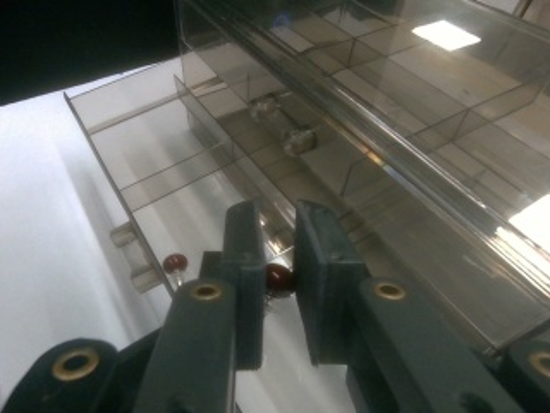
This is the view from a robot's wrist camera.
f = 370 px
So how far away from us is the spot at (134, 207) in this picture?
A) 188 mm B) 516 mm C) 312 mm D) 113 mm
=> A
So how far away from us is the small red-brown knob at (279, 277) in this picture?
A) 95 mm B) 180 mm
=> A
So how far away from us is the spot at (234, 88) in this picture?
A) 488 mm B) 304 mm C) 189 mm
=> C
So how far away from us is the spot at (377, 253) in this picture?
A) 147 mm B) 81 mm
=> A
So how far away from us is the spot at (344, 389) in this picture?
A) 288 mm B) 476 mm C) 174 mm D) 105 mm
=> C
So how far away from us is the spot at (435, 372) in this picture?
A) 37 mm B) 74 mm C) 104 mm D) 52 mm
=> D
